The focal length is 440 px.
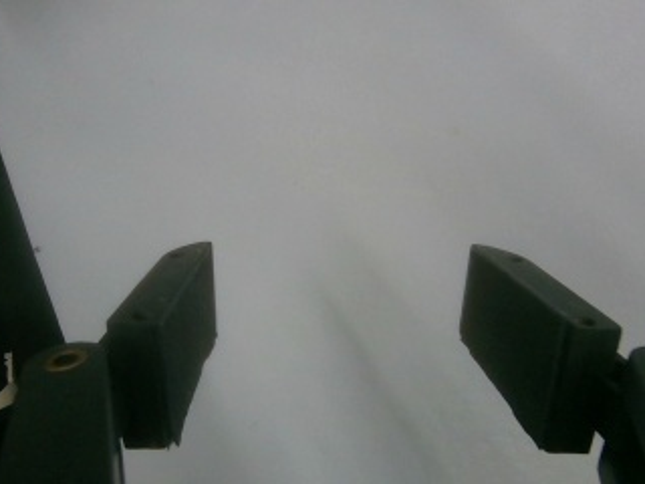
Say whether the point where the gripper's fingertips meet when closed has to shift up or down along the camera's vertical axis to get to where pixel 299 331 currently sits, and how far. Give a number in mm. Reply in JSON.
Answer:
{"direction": "down", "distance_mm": 29}

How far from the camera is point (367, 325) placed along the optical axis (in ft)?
0.570

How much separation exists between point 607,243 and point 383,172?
9.5 cm

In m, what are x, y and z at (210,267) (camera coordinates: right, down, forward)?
(-0.027, 0.006, 0.103)

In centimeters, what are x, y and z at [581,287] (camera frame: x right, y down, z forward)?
(10.1, 1.8, 17.5)

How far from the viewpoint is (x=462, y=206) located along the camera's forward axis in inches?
7.53

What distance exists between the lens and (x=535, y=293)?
8.0 centimetres

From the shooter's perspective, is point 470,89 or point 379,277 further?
point 470,89

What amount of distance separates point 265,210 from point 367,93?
0.260 ft

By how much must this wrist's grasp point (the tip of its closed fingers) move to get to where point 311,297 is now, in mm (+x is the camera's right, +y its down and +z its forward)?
(-8, 16, 67)

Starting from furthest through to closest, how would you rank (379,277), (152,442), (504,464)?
(379,277)
(504,464)
(152,442)

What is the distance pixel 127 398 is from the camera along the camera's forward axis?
2.68 inches

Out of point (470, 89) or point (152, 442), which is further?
point (470, 89)

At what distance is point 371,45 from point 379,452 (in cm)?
19.2

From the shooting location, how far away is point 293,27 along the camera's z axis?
0.780 feet

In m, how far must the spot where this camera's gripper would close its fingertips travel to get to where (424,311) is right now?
0.075

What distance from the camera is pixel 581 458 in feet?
0.467

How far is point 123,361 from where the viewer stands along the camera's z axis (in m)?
0.067

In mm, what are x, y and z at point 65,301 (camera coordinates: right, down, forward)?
(-112, 26, 184)

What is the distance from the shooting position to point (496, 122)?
0.207 metres

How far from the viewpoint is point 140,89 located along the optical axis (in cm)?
22.7

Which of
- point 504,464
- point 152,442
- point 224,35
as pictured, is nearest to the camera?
point 152,442

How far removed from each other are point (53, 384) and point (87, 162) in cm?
18.1

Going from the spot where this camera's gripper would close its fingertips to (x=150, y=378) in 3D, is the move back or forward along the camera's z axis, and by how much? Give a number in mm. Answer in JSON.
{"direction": "back", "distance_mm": 45}

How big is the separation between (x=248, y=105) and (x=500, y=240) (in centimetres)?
13.4

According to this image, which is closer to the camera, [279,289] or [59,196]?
[279,289]

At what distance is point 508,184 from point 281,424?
13.7cm
